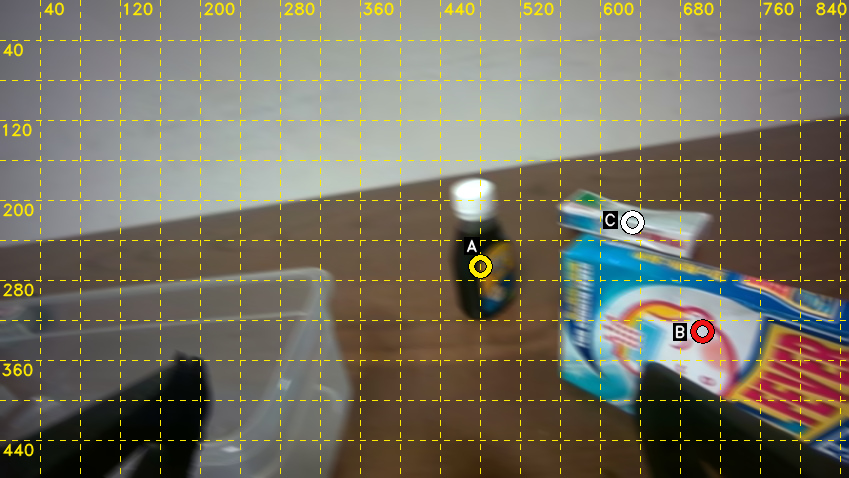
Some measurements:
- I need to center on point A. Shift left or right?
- Right
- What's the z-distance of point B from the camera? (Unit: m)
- Approx. 0.206 metres
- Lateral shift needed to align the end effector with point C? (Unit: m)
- Right by 0.189 metres
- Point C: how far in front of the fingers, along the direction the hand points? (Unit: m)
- Approx. 0.288 metres
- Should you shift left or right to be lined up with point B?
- Right
